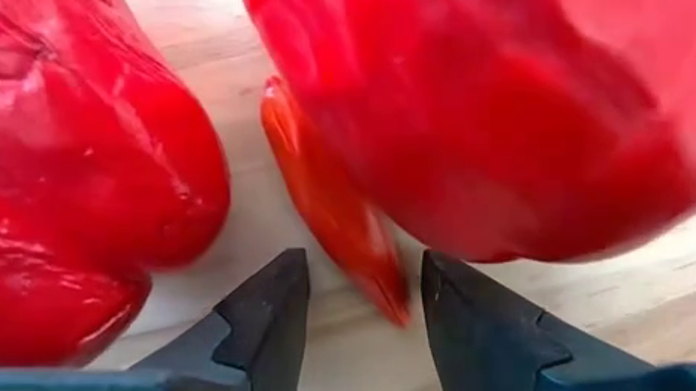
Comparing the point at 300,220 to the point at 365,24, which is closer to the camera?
the point at 365,24

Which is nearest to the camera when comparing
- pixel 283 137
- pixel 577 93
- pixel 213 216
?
pixel 577 93

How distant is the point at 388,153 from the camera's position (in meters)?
0.066

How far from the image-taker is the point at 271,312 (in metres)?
0.072

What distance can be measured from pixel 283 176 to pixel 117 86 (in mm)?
42

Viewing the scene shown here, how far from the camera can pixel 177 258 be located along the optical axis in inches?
2.94

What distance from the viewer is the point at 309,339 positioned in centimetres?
11.0

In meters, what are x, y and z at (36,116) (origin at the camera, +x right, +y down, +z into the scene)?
(-0.039, -0.010, 0.059)

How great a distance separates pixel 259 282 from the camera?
85 mm

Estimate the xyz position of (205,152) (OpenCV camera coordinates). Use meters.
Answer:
(-0.022, -0.007, 0.075)

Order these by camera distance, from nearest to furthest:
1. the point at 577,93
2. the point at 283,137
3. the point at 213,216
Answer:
the point at 577,93, the point at 213,216, the point at 283,137

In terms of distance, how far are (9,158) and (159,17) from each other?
0.056 meters

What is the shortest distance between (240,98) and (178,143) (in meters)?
0.038

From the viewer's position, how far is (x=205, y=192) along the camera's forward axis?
0.074 metres

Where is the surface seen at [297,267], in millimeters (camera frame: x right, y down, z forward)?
(-10, 14, 93)

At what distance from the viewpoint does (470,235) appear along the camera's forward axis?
0.231 feet

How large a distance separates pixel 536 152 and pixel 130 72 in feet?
0.181

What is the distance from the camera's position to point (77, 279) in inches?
2.47

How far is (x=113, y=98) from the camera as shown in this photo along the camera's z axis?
0.211 ft

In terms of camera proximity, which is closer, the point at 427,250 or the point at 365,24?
the point at 365,24

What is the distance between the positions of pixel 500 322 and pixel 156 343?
74 mm

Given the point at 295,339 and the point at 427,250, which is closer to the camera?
the point at 295,339
